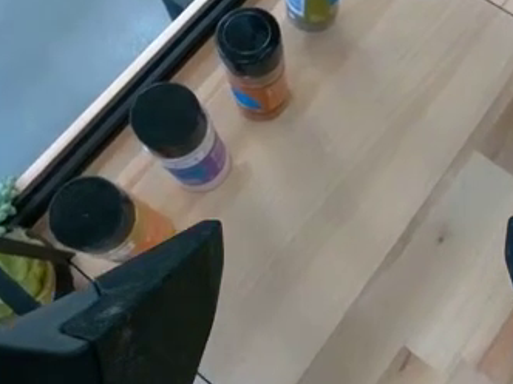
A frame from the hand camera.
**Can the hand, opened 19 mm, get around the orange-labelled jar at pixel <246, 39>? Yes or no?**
No.

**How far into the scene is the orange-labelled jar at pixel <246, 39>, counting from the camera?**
330 mm.

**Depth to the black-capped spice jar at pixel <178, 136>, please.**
305 mm.

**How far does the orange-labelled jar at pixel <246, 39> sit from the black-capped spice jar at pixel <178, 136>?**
79 mm.

